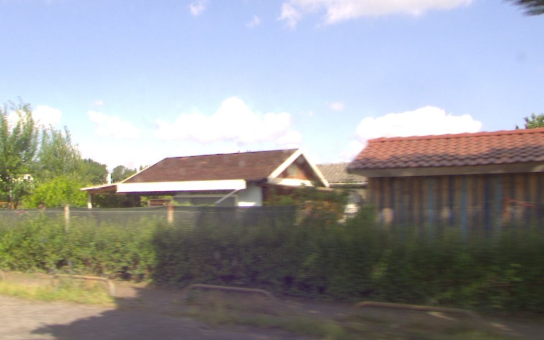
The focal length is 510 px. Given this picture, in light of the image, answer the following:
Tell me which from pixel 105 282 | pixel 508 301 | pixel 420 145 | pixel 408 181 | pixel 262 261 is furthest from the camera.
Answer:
pixel 420 145

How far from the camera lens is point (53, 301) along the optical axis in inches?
309

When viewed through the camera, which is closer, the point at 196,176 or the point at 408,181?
the point at 408,181

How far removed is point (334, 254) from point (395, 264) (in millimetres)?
990

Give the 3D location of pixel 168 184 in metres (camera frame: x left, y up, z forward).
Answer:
(2.73, -0.36, 13.07)

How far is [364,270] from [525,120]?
42690 mm

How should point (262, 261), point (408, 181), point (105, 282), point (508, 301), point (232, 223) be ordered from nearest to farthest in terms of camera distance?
1. point (508, 301)
2. point (105, 282)
3. point (262, 261)
4. point (232, 223)
5. point (408, 181)

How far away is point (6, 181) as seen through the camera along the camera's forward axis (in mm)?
17879

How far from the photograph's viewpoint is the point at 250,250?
9.31 meters

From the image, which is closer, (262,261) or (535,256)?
(535,256)

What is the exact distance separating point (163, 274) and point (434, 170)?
5.70 m

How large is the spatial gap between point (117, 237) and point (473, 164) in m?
7.26

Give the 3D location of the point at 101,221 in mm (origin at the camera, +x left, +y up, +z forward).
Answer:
(4128, -1190, 11778)

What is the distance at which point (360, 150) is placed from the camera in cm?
1242

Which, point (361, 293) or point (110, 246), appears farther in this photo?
point (110, 246)

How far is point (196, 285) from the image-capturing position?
7.93 meters

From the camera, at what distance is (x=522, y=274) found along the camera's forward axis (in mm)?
7661

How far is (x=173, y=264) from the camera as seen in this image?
9.92 metres

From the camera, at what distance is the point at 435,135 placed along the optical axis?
1272 cm

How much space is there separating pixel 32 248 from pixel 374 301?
8.22m

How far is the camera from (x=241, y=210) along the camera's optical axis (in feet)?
33.7

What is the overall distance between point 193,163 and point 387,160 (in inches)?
229

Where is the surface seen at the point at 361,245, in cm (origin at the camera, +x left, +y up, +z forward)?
(-146, -122, 871)
